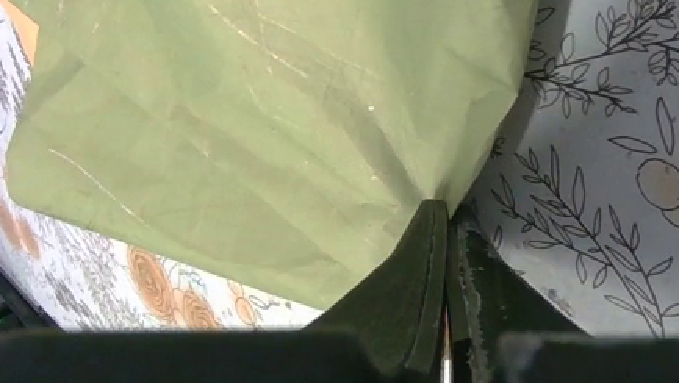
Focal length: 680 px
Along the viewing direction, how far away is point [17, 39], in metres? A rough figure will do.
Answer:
0.34 m
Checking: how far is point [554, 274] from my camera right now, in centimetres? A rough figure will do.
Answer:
14 cm
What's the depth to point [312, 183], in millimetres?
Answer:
174 mm
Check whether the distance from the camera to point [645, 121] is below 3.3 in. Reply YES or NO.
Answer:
NO
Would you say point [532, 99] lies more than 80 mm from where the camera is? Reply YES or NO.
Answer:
YES
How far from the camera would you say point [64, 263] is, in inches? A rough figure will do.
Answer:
16 in
